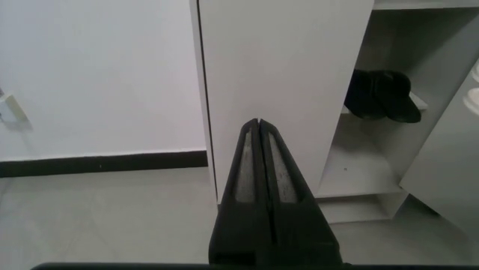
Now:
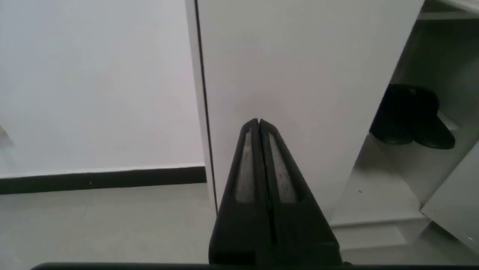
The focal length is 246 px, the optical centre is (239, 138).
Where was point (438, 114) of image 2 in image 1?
[410, 95]
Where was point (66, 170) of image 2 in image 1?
[78, 154]
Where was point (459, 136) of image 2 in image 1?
[427, 111]
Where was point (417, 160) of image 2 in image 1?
[395, 139]
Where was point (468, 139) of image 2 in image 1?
[434, 115]
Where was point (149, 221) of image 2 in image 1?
[154, 199]
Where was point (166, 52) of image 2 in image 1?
[170, 43]
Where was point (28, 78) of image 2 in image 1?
[48, 66]
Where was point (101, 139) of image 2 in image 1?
[111, 123]
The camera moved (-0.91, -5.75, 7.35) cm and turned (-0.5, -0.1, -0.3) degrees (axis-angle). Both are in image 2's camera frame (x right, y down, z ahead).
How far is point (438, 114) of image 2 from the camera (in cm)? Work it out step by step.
Same point in image 1: (410, 95)
Lens distortion: small
Without the rotation = (410, 95) rotated by (0.5, 0.1, 0.3) degrees = (411, 94)
Shift in x = 411 − 438 = -27 px
Pixels from centre = 411 − 239 = 172 px
Depth = (focal length × move right − pixels from centre × move ahead) ÷ shift = (246 × (-0.91) − 172 × 7.35) ÷ (-27) = (-223.86 − 1264.2) ÷ (-27) = -1488.06 ÷ (-27) = 55.1 cm
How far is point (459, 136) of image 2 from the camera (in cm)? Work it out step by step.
Same point in image 1: (427, 111)
Lens distortion: small
Without the rotation = (427, 111) rotated by (0.5, 0.1, 0.3) degrees = (428, 110)
Shift in x = 428 − 459 = -31 px
Pixels from centre = 428 − 239 = 189 px
Depth = (focal length × move right − pixels from centre × move ahead) ÷ shift = (246 × (-0.91) − 189 × 7.35) ÷ (-31) = (-223.86 − 1389.15) ÷ (-31) = -1613.01 ÷ (-31) = 52.0 cm
